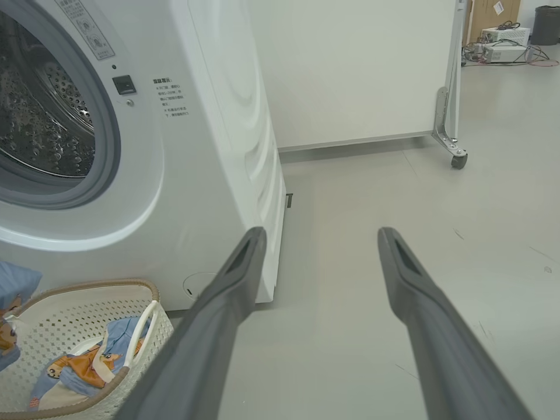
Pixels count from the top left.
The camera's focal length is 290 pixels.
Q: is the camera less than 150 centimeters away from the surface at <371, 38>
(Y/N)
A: Y.
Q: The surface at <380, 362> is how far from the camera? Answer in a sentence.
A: The surface at <380, 362> lies at roughly 45.5 centimeters from the camera.
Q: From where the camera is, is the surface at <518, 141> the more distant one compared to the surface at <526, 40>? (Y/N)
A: N.
